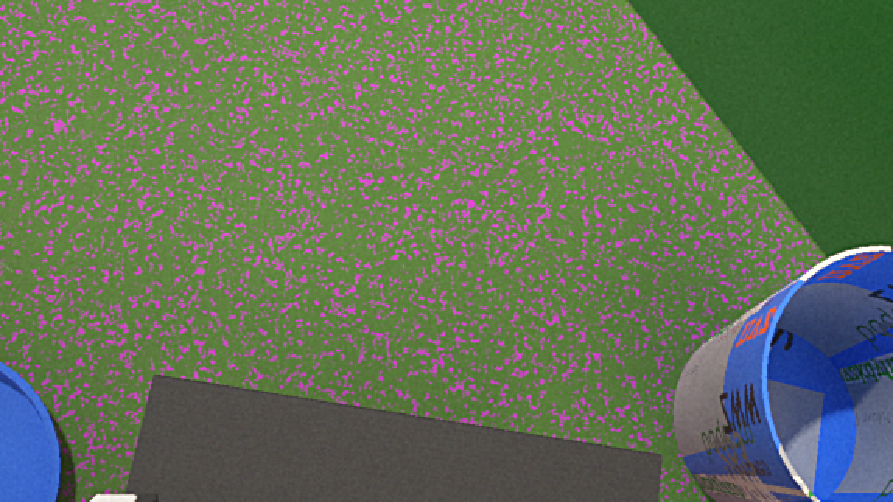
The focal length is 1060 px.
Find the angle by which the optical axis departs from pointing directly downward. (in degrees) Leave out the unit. 15
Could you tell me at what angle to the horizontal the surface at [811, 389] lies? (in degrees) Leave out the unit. 0
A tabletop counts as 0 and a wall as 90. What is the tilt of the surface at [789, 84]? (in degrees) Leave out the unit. 90
